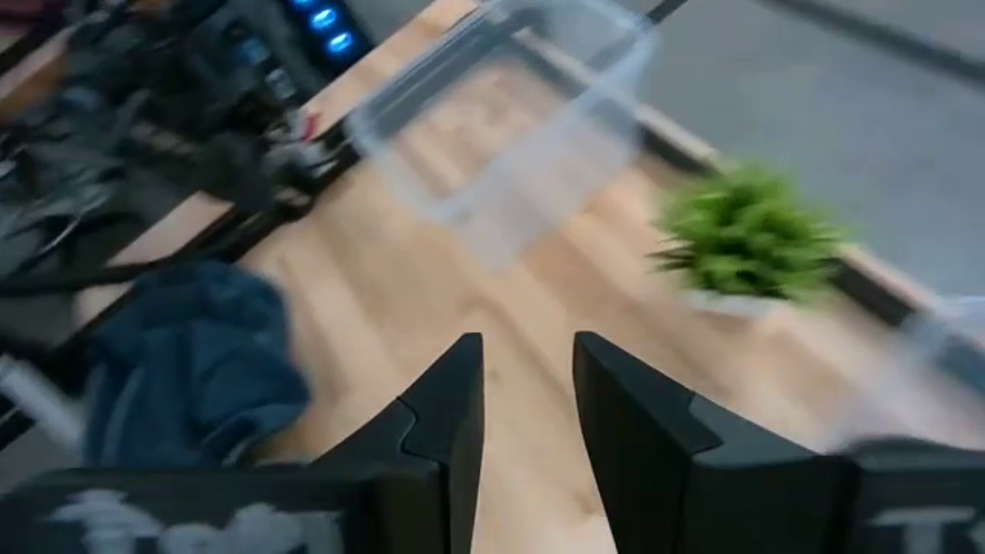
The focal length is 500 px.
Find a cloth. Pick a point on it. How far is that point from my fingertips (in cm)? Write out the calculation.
Where the fingertips would meet: at (539, 358), depth ≈ 10.9 cm
Cloth: at (196, 385), depth ≈ 51.9 cm
Ahead = object depth − fingertip depth = 51.9 − 10.9 = 41.0 cm
Right of the fingertips ≈ -31.8 cm
Down from the fingertips ≈ 9.9 cm
Total distance = √(ahead² + right² + down²) = √(41.0² + (-31.8)² + 9.9²) = 52.8 cm
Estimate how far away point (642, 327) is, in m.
0.466
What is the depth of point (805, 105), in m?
1.414
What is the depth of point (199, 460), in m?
0.505
